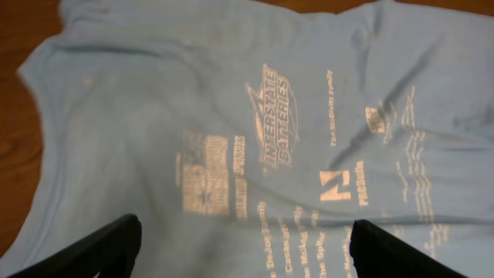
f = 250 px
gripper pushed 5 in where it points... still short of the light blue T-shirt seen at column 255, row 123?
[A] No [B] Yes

B

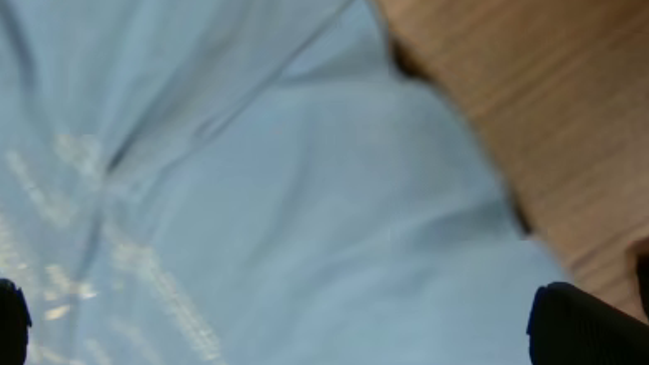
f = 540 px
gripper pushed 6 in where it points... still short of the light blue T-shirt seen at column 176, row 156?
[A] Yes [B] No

A

